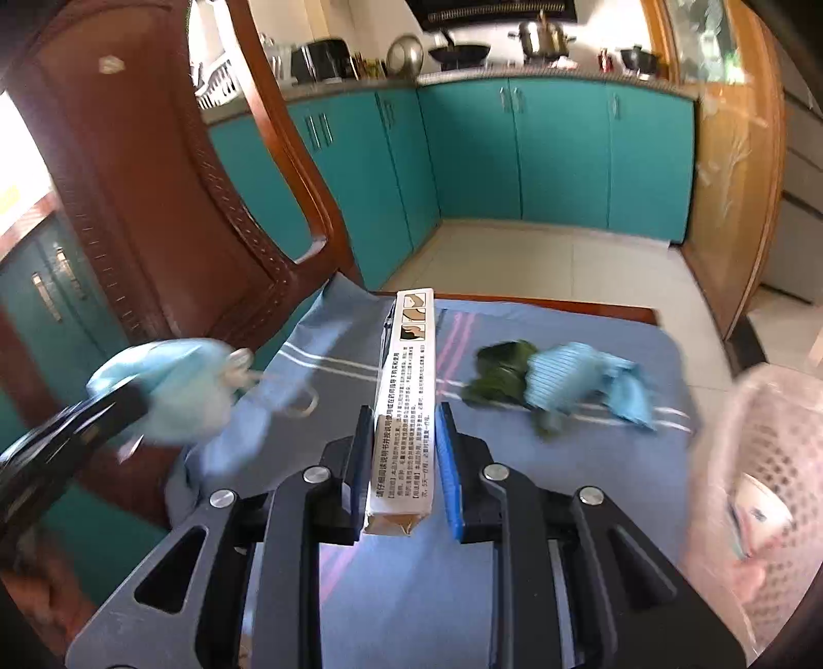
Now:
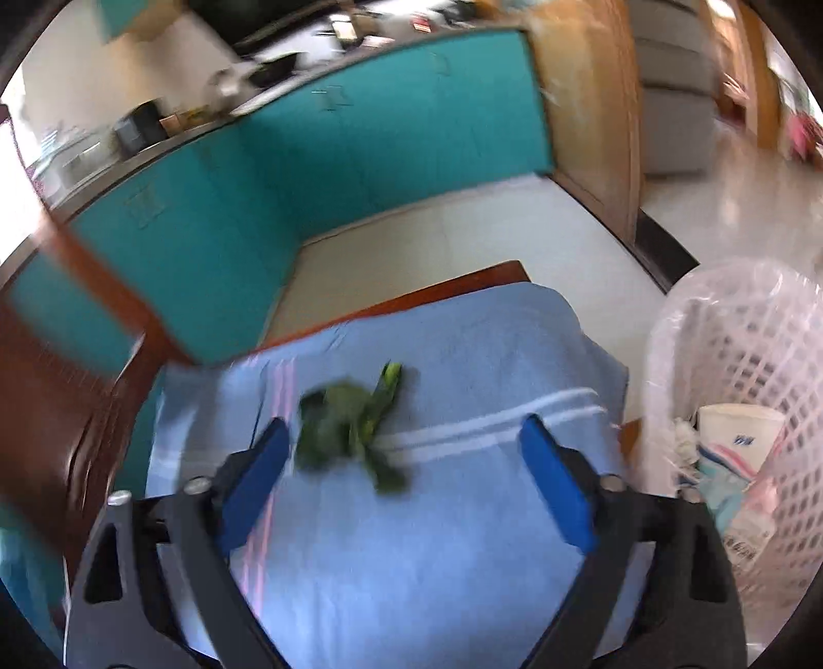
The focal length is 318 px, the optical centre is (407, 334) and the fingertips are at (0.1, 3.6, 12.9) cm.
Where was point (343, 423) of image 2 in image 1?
[522, 377]
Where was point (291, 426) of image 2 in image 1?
[462, 365]
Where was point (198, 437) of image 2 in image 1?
[346, 349]
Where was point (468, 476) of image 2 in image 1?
[598, 443]
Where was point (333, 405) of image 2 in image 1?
[520, 361]
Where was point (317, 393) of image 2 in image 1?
[500, 345]
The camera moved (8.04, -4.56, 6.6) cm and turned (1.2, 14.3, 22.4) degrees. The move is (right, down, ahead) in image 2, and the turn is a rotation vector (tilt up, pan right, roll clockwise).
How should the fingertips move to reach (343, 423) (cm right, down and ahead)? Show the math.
In image 1: (522, 377)
Lens distortion: too large to triangulate
Estimated depth ~ 20.0 cm
Right of the camera ~ -4.2 cm
Down from the camera ~ 5.9 cm
Offset = (right, down, depth) - fingertips = (-4.2, 5.9, 20.0) - (0.1, 3.6, 12.9) = (-4.3, 2.3, 7.1) cm
Between the fingers? no
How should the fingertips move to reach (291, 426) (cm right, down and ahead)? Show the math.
In image 1: (462, 365)
Lens distortion: too large to triangulate
Estimated depth ~ 23.5 cm
Right of the camera ~ -9.3 cm
Down from the camera ~ 7.4 cm
Offset = (right, down, depth) - fingertips = (-9.3, 7.4, 23.5) - (0.1, 3.6, 12.9) = (-9.4, 3.8, 10.6) cm
Between the fingers? no
